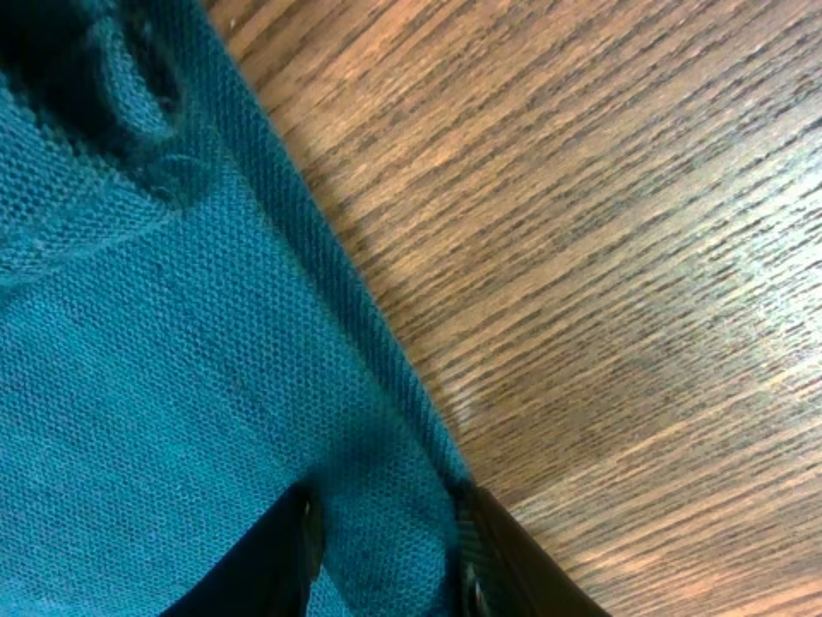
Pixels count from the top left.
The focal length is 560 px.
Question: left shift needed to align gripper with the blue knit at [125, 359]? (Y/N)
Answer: Y

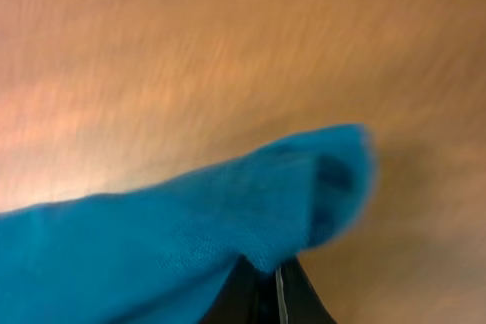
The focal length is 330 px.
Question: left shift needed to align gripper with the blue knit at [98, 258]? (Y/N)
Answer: Y

